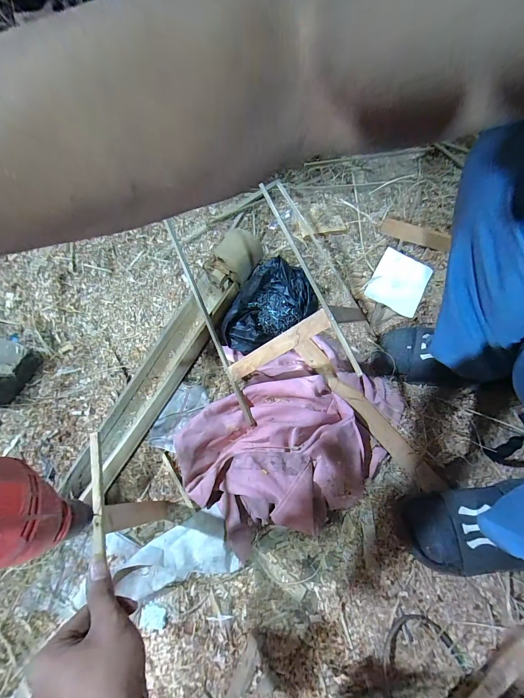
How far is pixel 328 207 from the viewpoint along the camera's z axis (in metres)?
0.728

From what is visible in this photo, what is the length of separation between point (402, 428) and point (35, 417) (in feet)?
2.177

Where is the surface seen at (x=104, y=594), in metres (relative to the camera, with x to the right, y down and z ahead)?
(-0.140, 0.221, 0.265)

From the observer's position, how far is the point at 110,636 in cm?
23.3

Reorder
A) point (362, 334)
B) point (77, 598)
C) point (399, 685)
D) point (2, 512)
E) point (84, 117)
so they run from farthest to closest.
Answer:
point (362, 334), point (77, 598), point (399, 685), point (2, 512), point (84, 117)

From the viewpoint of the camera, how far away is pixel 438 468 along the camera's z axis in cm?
47.9

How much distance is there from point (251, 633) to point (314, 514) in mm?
184

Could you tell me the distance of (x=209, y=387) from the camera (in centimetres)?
57.5

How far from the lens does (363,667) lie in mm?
378

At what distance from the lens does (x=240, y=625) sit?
0.410 m

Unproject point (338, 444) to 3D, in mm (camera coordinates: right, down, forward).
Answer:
(123, 151, 460)

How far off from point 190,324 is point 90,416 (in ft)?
0.803

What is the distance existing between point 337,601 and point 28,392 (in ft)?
2.128

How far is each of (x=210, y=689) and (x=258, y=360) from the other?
464 mm

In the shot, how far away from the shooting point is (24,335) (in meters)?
0.638

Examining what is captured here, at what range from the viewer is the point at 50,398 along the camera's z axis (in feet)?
1.912

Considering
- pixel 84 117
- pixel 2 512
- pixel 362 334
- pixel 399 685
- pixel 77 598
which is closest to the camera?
pixel 84 117

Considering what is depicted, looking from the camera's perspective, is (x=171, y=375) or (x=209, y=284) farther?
(x=209, y=284)

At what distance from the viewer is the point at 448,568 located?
0.401 meters

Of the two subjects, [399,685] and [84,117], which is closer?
[84,117]

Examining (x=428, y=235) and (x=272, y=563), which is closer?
(x=272, y=563)

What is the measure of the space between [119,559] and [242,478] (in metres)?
0.219

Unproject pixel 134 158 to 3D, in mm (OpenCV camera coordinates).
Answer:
(-56, -85, 143)
